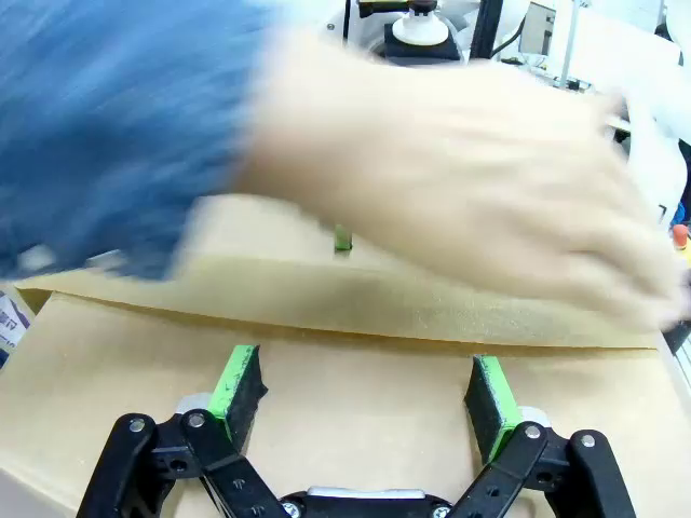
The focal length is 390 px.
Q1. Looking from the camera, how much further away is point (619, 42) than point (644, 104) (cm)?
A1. 73.6

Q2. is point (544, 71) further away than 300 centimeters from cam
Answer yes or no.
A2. no

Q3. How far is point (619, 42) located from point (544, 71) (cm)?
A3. 59.0

